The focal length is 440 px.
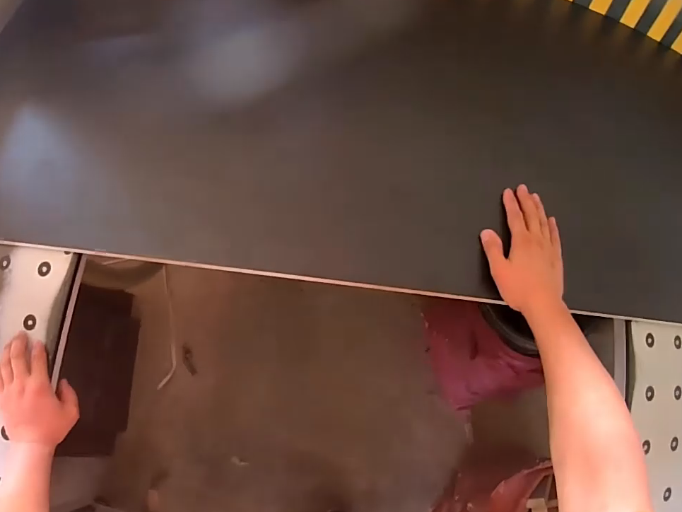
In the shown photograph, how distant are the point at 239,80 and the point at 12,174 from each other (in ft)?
1.397

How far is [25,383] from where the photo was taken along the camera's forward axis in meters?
0.394

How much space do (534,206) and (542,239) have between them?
53mm

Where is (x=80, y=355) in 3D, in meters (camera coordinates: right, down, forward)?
(-0.902, 0.352, 1.294)

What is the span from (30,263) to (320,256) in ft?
1.321

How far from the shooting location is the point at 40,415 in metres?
0.387

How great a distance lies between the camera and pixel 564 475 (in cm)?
31.6

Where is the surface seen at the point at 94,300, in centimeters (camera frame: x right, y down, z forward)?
(-87.6, 15.8, 137.2)

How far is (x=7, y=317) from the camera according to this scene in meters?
0.454

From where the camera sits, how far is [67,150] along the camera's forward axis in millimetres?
547

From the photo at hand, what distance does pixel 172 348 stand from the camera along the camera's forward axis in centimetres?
136.6

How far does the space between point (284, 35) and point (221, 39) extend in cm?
12.6

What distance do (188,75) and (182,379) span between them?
1.024m

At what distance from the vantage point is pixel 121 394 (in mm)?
1317

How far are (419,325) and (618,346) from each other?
83.5 centimetres

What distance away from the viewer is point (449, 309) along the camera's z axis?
127.8 cm

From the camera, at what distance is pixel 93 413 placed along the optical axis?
1284 millimetres

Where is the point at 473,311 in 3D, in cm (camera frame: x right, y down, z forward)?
(37.3, 14.6, 115.9)
